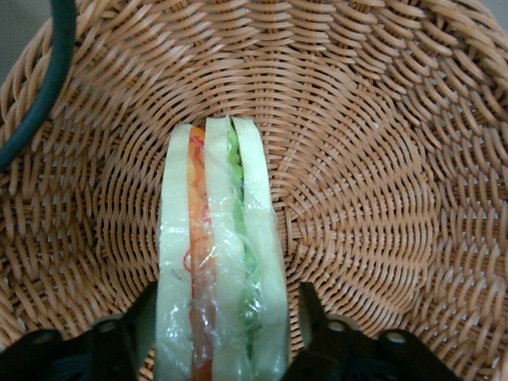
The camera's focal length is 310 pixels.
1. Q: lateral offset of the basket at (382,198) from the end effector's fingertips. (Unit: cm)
Right by 8.9 centimeters.
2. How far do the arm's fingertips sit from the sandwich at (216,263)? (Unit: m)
Approx. 0.052 meters.
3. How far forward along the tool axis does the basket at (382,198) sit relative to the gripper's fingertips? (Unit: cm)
Approx. 3.0 centimeters.
